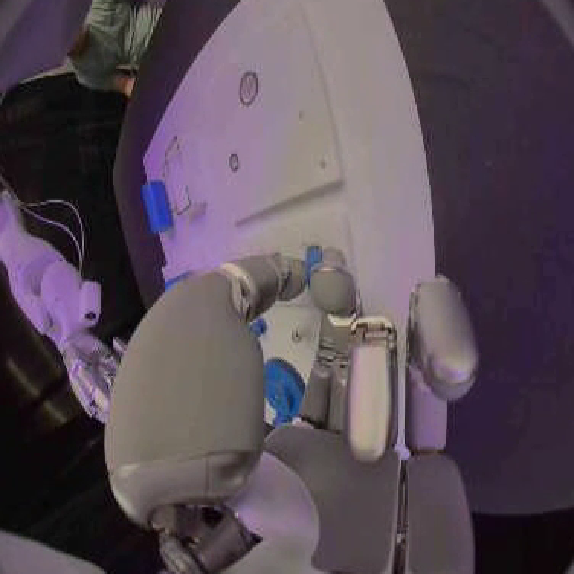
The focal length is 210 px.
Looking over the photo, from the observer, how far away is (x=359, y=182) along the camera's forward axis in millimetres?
122

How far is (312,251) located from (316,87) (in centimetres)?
9.0

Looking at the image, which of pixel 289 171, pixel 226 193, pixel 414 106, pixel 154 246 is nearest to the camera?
pixel 414 106

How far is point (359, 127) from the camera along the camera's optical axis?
11.1 cm

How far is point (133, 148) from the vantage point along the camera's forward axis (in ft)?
1.075

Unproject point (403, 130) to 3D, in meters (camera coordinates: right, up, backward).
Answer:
(0.067, 0.075, -0.097)

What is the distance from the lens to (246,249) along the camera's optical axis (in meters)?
0.192

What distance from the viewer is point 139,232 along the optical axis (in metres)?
0.407

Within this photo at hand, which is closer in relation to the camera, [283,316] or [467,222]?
[467,222]

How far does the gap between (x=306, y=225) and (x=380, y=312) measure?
0.074 m

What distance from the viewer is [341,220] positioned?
134mm

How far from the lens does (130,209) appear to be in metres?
0.414

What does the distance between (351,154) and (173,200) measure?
22.4cm

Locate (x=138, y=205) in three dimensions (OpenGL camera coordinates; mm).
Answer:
(-325, 150, -373)

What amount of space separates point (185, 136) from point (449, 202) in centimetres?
24.6

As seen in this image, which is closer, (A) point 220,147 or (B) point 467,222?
(B) point 467,222

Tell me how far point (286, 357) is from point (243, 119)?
0.644 ft

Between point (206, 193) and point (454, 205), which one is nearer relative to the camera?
point (454, 205)

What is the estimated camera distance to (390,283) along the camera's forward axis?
0.129 m

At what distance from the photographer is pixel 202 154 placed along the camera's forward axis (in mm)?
194

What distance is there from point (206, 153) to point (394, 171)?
0.176 m

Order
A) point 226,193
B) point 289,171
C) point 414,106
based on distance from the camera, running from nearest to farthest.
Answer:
point 414,106 → point 289,171 → point 226,193

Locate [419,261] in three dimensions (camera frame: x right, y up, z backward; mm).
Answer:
(83, 14, -115)
